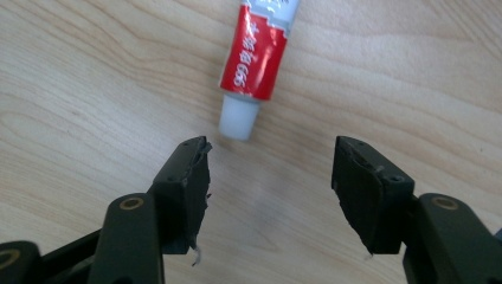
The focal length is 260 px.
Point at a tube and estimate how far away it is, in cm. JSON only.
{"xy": [255, 58], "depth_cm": 9.2}
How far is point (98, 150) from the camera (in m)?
0.124
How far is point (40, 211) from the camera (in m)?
0.136
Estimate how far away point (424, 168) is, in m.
0.131
